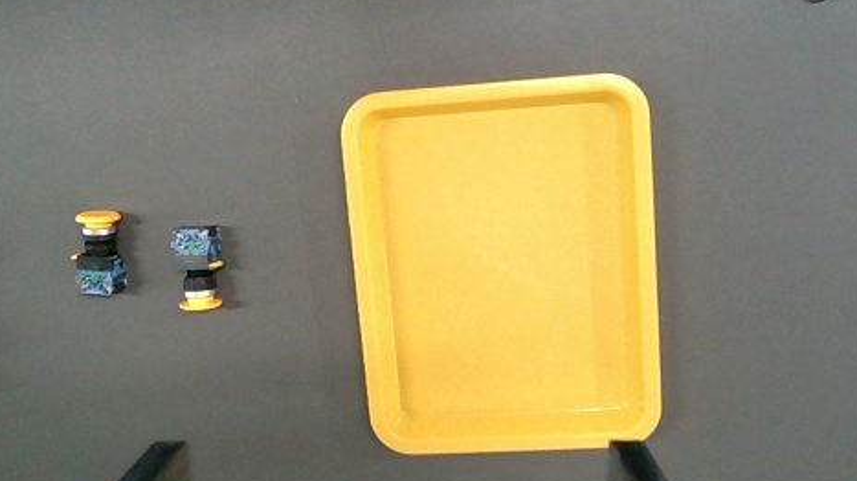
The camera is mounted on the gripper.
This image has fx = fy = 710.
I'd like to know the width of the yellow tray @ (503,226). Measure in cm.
26.3 centimetres.

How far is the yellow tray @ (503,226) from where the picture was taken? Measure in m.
0.650 metres.

